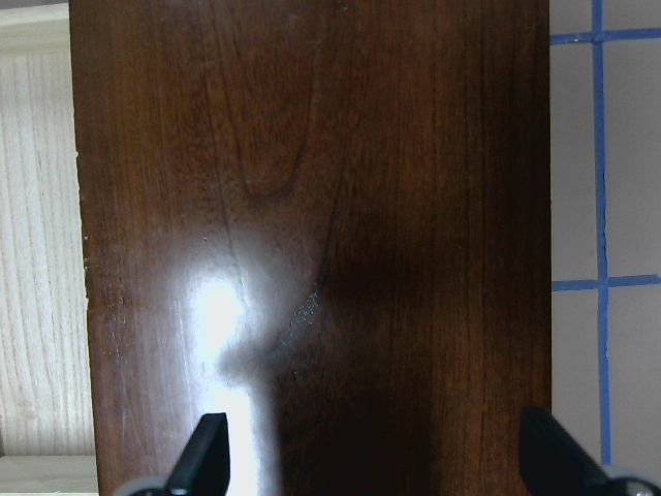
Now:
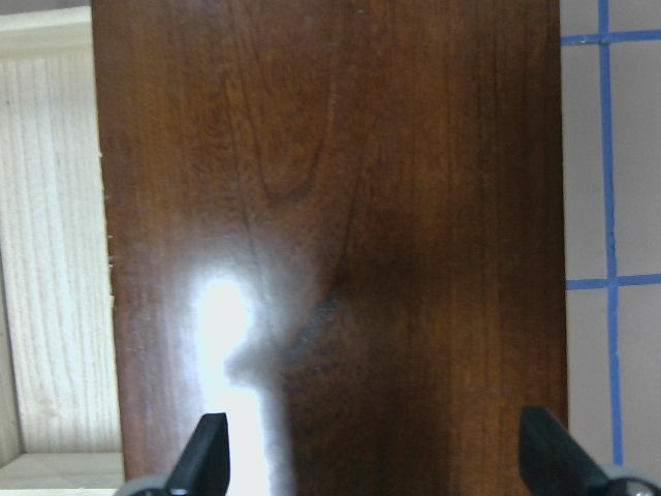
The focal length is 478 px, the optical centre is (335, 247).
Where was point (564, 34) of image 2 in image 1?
[555, 33]
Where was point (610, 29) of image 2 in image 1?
[604, 27]
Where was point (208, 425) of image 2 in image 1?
on the gripper
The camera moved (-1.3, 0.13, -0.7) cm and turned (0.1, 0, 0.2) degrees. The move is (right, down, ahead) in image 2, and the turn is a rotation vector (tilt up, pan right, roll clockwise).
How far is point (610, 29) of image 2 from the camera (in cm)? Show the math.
Match in image 1: (604, 27)
Lens distortion: small
With the camera's turn undone = (604, 27) rotated by (-0.1, 0, -0.2) degrees = (603, 27)
Shift in x = 603 − 610 = -7 px, too small to triangulate
Depth by eye ≈ 47.8 cm
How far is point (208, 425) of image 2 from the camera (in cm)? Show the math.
Match in image 1: it moves with the camera, so can't triangulate
Depth by eye ≈ 13.6 cm
